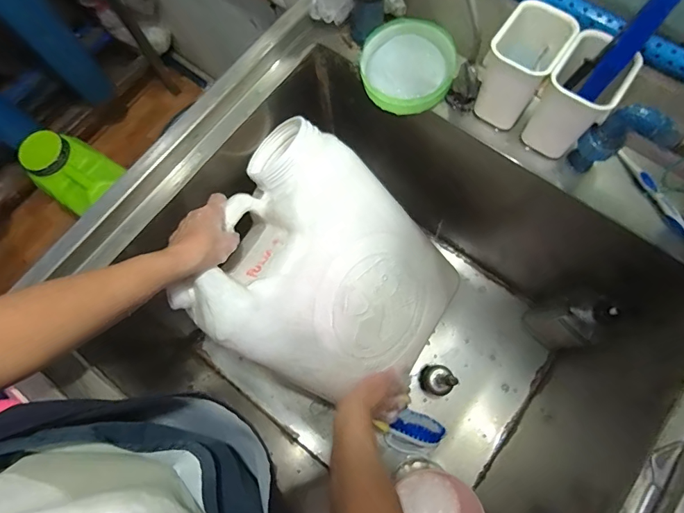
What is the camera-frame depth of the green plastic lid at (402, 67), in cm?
53.3
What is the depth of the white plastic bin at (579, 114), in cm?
46.8
